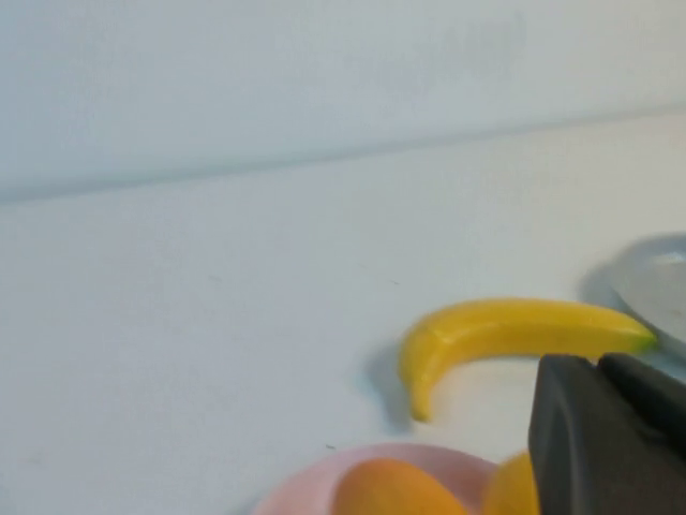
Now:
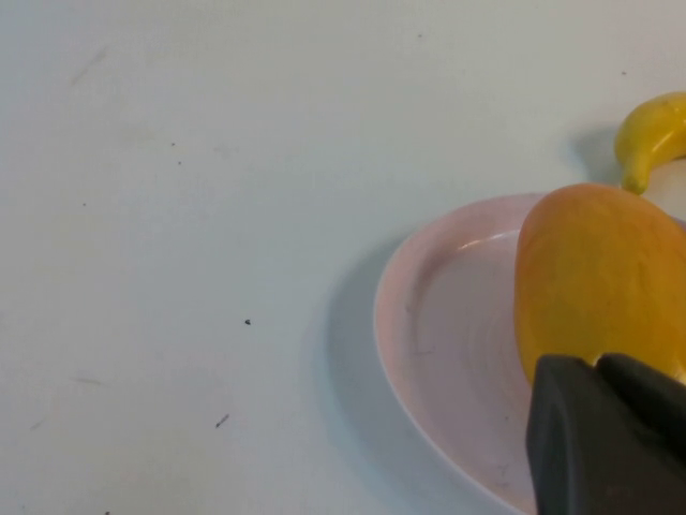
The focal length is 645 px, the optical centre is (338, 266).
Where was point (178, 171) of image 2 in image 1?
out of view
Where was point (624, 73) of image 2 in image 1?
[398, 285]
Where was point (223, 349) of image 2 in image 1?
out of view
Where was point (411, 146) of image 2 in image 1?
[222, 407]
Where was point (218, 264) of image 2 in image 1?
out of view
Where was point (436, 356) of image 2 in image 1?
out of view
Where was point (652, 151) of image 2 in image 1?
[425, 376]
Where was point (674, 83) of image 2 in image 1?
[440, 287]
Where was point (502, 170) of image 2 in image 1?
[307, 415]
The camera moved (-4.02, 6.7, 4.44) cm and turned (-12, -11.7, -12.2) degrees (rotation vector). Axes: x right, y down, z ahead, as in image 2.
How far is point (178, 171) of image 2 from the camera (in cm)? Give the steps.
Match in image 1: out of view, so can't triangulate
Depth by eye: about 37.5 cm
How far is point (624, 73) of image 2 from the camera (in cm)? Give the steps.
Match in image 1: (398, 285)
Lens distortion: small
Corrected for the turn = (398, 285) rotated by (12, 11.7, 12.2) degrees = (546, 175)
Shift in y = 175 - 73 = 102 px
Pixels from centre = 175 - 266 = -91 px
Depth = (focal length * move down - pixels from centre * move ahead) / shift = (645 * 6.7 - (-91) * 4.44) / 102 = (4321.5 - (-404.04)) / 102 = 4725.54 / 102 = 46.3 cm
